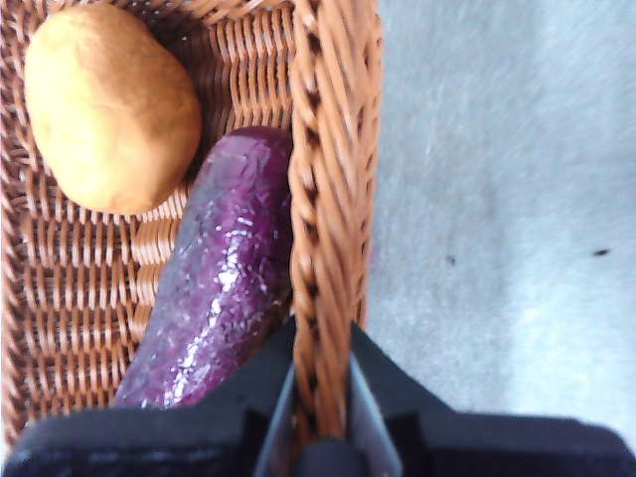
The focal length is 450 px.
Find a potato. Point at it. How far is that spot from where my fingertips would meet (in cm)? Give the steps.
Where the fingertips would meet: at (325, 323), depth ~ 13.4 cm
Potato: at (110, 104), depth ~ 16.1 cm
Ahead = object depth - fingertip depth = 16.1 - 13.4 = 2.7 cm
Right of the fingertips ~ -7.7 cm
Down from the fingertips ~ -7.3 cm
Straight-line distance = sqrt(ahead**2 + right**2 + down**2) = sqrt(2.7**2 + (-7.7)**2 + (-7.3)**2) = 10.9 cm
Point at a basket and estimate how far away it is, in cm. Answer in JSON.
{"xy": [333, 149], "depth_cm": 9.6}
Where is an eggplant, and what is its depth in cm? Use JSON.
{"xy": [214, 299], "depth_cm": 12.4}
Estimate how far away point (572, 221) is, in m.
0.173
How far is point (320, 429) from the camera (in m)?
0.095
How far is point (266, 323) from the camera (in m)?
0.126
